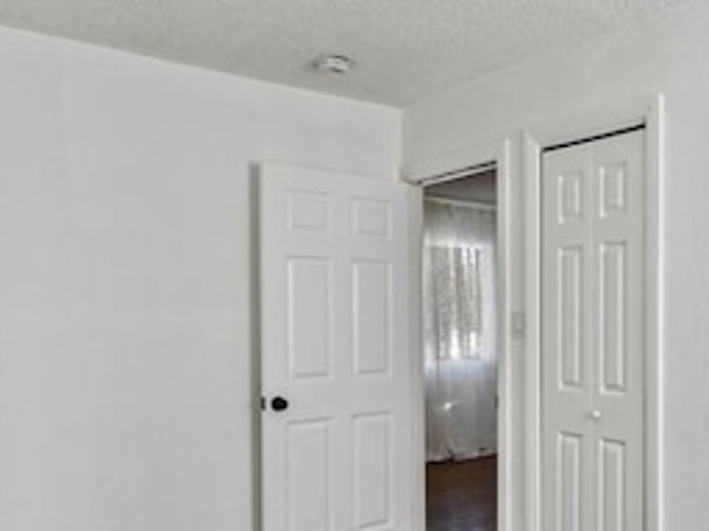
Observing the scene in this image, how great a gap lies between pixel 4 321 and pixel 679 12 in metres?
2.91

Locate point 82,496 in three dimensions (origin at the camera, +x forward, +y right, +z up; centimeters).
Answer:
(379, -110, -99)

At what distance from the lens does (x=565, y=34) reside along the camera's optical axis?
3338mm

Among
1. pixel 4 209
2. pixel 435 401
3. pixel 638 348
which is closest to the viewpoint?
pixel 638 348

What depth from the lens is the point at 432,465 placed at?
7.14m

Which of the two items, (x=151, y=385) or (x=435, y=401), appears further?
(x=435, y=401)

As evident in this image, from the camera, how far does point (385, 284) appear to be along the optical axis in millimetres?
4397

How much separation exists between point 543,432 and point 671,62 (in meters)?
1.66

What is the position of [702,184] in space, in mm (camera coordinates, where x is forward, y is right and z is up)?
(2766, 1241, 297)

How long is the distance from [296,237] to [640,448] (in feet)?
6.47

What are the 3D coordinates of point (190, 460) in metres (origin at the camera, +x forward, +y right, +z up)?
(4.02, -0.71, -0.91)

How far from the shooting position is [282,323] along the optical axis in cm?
409

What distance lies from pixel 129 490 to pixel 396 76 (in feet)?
7.33

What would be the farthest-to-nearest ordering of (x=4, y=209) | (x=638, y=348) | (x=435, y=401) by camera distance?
(x=435, y=401), (x=4, y=209), (x=638, y=348)

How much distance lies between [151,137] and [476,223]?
4.23 m

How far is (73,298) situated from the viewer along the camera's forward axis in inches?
151

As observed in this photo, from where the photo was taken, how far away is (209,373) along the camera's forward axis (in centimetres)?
409

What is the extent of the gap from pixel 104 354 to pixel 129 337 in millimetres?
122

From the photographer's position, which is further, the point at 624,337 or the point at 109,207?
the point at 109,207

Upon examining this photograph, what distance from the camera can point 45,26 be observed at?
3729mm

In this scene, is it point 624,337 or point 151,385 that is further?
point 151,385

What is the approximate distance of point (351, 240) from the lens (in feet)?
14.1

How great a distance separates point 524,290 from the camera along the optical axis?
11.9 feet
